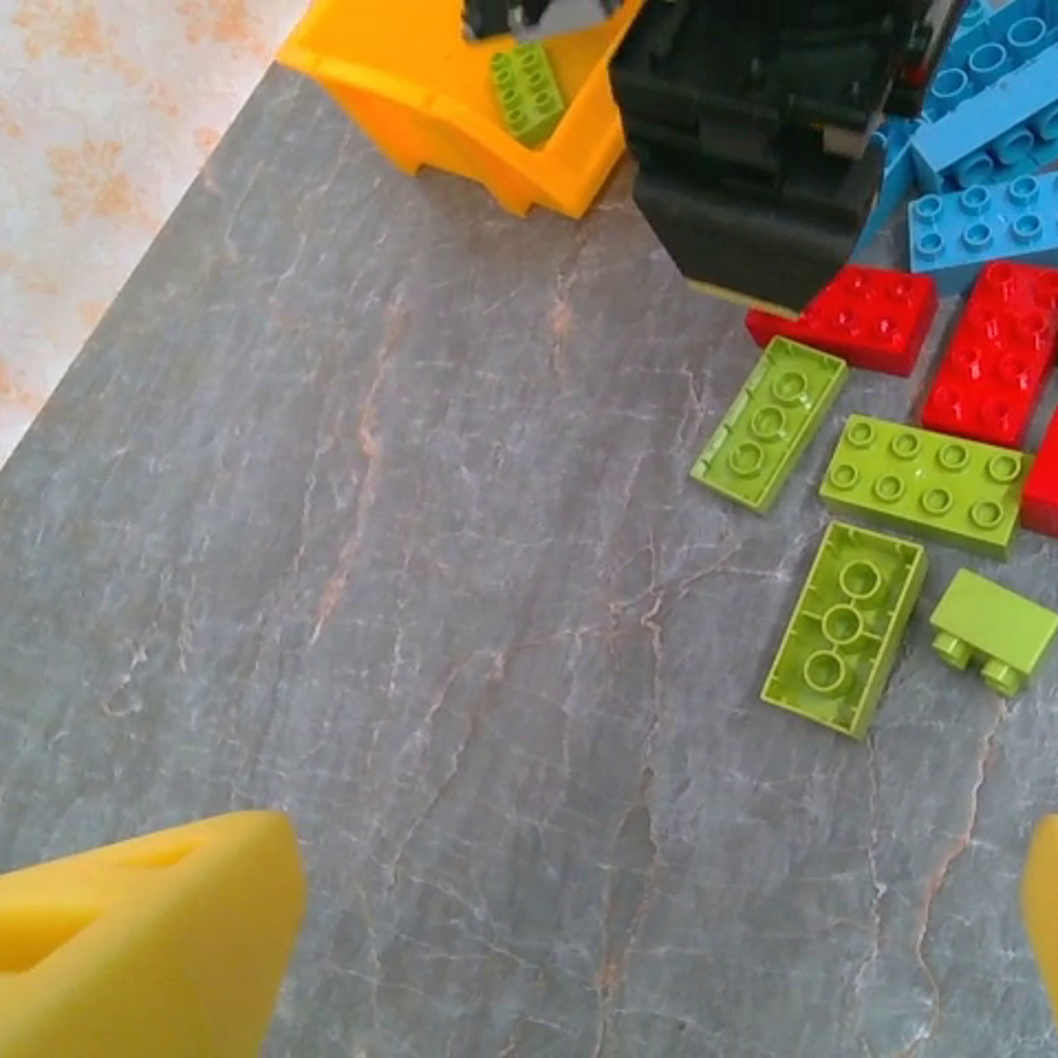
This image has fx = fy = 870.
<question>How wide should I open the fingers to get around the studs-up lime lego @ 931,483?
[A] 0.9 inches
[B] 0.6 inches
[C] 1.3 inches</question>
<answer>[C] 1.3 inches</answer>
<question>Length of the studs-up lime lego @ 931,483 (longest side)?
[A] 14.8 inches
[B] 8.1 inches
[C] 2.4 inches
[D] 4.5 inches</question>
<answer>[C] 2.4 inches</answer>
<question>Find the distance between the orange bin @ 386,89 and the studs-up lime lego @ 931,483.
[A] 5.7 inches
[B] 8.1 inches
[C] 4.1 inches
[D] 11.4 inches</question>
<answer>[D] 11.4 inches</answer>
